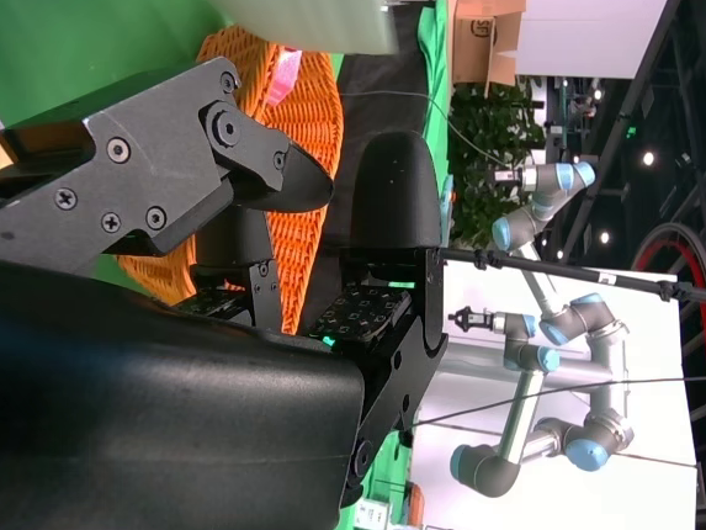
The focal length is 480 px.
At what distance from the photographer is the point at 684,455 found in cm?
161.4

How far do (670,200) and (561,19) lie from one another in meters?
3.027

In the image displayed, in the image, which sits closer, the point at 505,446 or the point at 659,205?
the point at 505,446

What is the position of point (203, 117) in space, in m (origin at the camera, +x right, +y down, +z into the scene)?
(-0.035, -0.035, 0.113)

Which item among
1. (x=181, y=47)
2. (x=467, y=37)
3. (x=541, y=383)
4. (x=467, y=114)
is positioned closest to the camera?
(x=181, y=47)

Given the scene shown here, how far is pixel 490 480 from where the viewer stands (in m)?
1.314

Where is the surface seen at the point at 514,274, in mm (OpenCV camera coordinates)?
(706, 40, 2071)

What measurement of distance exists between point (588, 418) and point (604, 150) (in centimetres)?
416.5

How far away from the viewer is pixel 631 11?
217.0 cm

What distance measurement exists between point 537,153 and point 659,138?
1.336 meters

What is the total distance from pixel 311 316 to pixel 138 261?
25.21 inches

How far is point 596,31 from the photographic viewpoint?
2294 millimetres

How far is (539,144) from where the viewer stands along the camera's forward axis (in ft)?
14.502

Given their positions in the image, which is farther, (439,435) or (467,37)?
(467,37)

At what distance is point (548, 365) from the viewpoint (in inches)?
53.37

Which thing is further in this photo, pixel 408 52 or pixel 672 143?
pixel 672 143

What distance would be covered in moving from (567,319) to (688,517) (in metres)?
0.755

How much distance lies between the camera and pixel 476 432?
1787mm

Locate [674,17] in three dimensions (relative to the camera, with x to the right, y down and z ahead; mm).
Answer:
(2879, -2213, 4100)

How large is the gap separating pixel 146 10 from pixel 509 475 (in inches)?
53.32

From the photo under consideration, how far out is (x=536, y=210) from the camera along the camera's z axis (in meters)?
1.463

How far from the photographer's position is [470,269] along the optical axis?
83.25 inches

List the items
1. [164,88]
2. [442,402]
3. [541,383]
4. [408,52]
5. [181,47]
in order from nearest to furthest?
[164,88] < [181,47] < [408,52] < [541,383] < [442,402]
